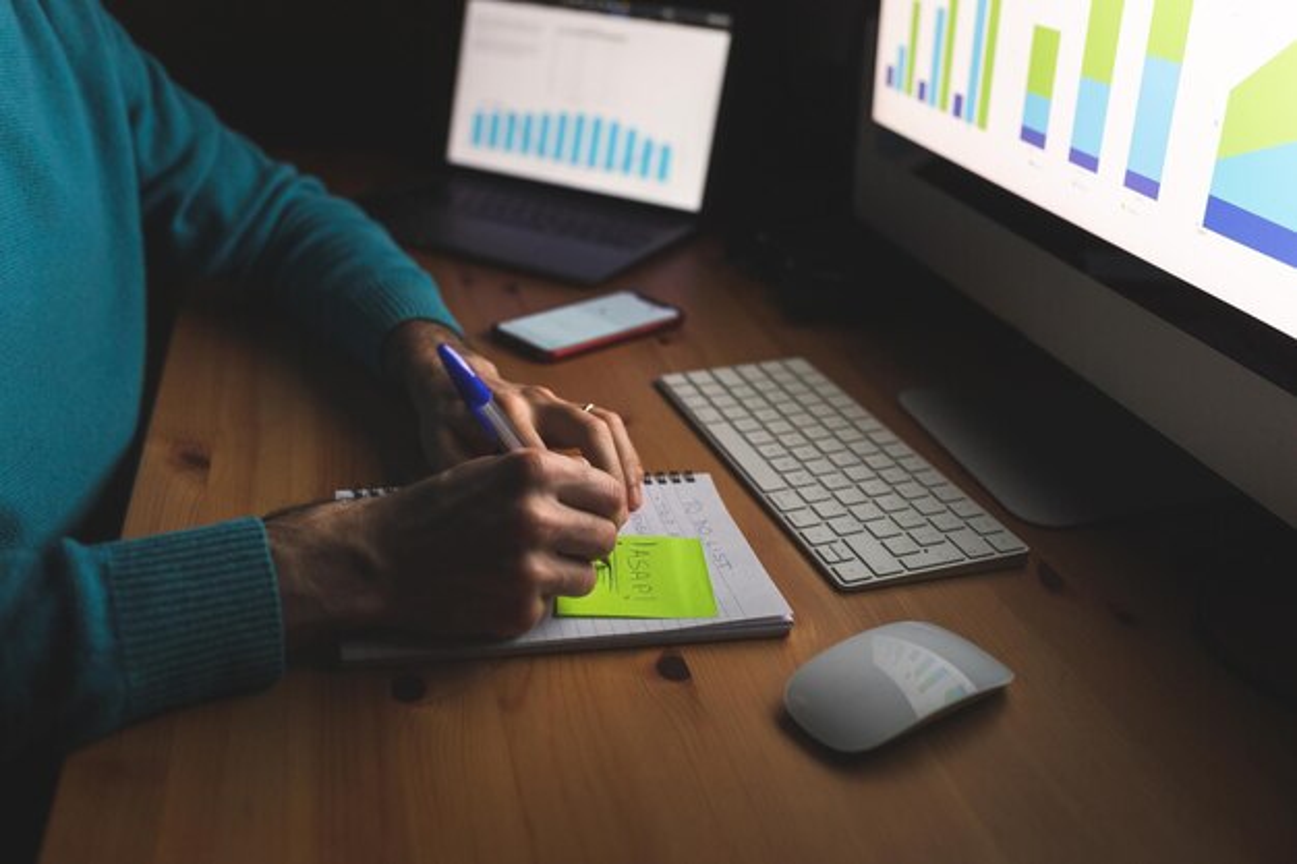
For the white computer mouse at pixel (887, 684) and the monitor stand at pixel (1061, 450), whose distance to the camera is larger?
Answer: The monitor stand.
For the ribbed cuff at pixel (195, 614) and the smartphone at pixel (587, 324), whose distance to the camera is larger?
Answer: The smartphone.
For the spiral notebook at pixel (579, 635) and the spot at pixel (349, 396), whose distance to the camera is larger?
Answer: The spot at pixel (349, 396).
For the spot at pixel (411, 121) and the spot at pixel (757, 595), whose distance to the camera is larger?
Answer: The spot at pixel (411, 121).
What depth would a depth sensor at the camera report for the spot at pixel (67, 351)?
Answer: 39.1 inches.
